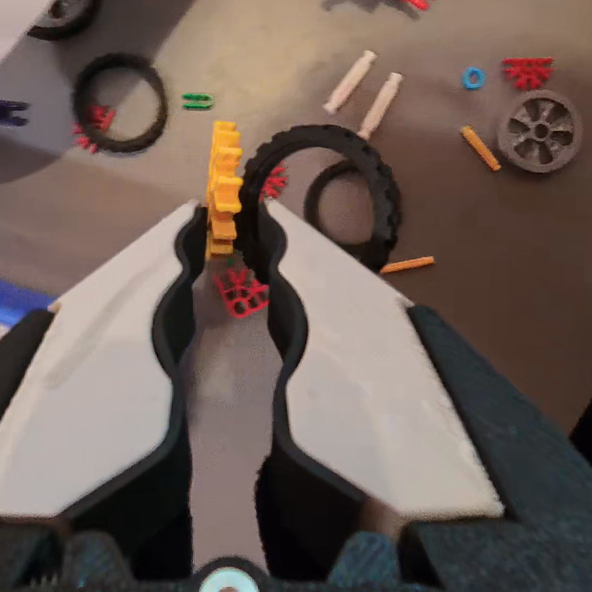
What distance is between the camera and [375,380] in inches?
3.28

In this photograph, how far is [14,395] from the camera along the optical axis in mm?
75

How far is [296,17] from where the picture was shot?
243 mm

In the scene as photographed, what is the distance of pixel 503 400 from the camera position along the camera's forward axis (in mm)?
82

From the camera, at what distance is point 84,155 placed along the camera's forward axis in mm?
238

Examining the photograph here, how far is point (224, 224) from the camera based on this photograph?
137mm

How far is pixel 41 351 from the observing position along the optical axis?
8.2 cm

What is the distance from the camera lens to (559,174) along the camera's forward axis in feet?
0.870

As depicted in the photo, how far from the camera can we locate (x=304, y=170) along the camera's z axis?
0.251 m
